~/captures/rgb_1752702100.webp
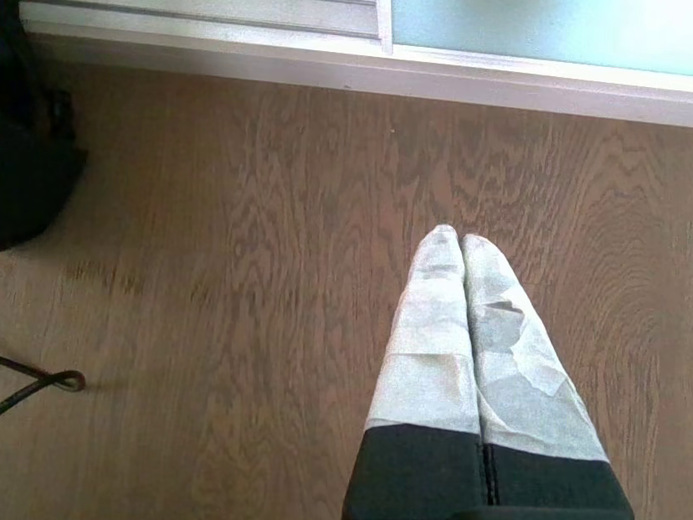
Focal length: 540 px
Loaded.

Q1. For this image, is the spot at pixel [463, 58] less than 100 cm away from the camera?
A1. Yes

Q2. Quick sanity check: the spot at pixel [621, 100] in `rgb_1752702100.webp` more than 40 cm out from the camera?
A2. Yes

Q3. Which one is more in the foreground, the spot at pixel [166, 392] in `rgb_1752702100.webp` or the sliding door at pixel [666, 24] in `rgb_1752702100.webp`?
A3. The sliding door at pixel [666, 24] in `rgb_1752702100.webp`

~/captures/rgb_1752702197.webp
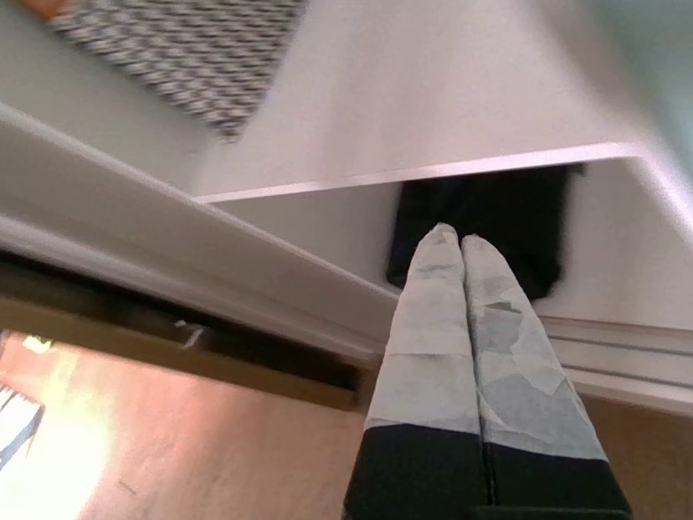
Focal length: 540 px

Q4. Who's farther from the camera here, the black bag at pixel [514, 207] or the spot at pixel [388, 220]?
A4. The spot at pixel [388, 220]

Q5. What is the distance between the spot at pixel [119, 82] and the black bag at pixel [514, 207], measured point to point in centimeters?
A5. Around 58.1 cm

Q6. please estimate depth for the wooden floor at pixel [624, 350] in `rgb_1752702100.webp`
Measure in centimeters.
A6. Around 62.1 cm

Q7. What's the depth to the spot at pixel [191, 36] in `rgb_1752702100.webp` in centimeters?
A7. Around 64.9 cm

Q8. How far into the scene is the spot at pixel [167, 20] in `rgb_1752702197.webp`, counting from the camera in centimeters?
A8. Around 61.7 cm

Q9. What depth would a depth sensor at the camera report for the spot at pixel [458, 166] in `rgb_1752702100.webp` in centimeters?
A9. Around 67.3 cm

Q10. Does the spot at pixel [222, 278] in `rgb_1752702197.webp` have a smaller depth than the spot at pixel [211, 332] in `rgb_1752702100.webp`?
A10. No

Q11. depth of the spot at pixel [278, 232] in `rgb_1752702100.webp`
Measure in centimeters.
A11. Around 67.0 cm

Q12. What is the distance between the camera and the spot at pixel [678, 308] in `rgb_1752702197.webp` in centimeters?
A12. Around 67.8 cm

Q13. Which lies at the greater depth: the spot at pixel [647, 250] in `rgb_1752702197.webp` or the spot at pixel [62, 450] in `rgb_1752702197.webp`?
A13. The spot at pixel [62, 450] in `rgb_1752702197.webp`

